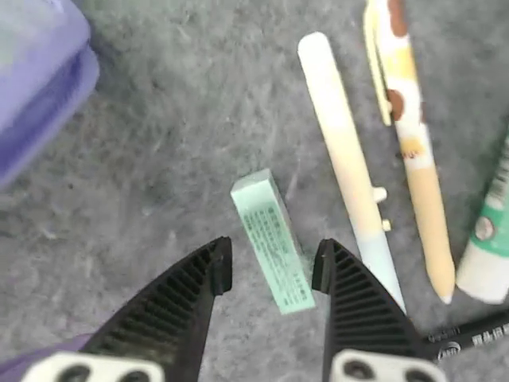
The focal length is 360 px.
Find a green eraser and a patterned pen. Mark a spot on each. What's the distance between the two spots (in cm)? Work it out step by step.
Green eraser: pixel (274, 239), depth: about 14.0 cm
Patterned pen: pixel (407, 119), depth: about 13.5 cm
Offset across the image: about 6.8 cm
Depth offset = 14.0 - 13.5 = 0.5 cm
Straight-line distance = sqrt(offset across the image^2 + depth offset^2) = sqrt(6.8^2 + 0.5^2) = 6.8 cm
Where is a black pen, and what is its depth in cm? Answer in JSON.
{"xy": [469, 338], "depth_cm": 16.8}
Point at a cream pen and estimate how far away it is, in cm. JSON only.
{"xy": [349, 170], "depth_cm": 14.1}
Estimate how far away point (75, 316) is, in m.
0.166
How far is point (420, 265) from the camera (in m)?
0.165
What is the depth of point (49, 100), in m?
0.111
